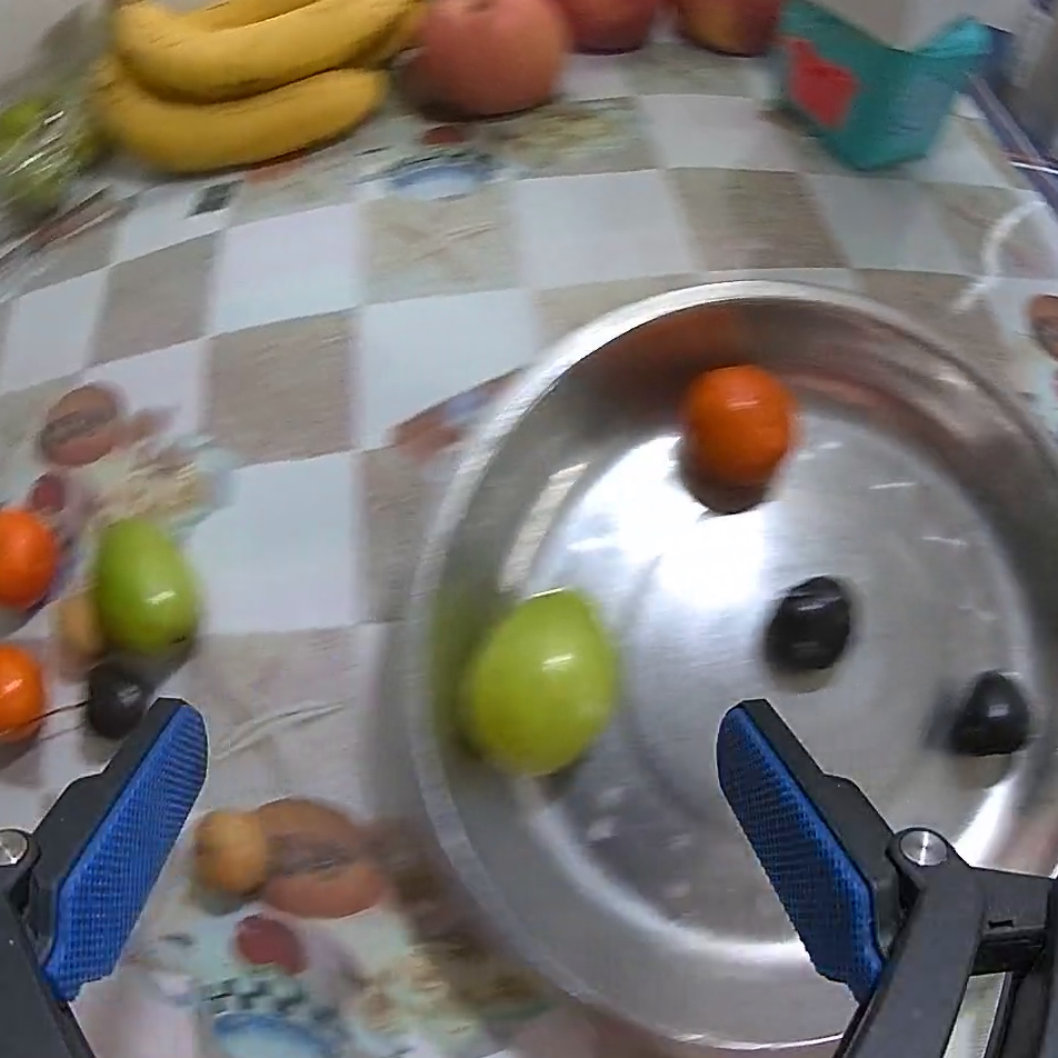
[request] In a horizontally flipped copy of this photo, which side would the orange at (12, 540) be on compared with the green fruit at (537, 696), left or right?
[reply] right
[request] Should someone behind the camera, looking the same way, grab the steel bowl at (919, 485) with their left or right hand to avoid reaching across their body?
[reply] right
[request] Which way should the gripper drift, right or left, to steer clear of the orange at (12, 540)?
[reply] right
[request] If something struck the steel bowl at (919, 485) on its right as seen in the photo, would the steel bowl at (919, 485) move toward the middle or the edge of the frame?
[reply] the middle
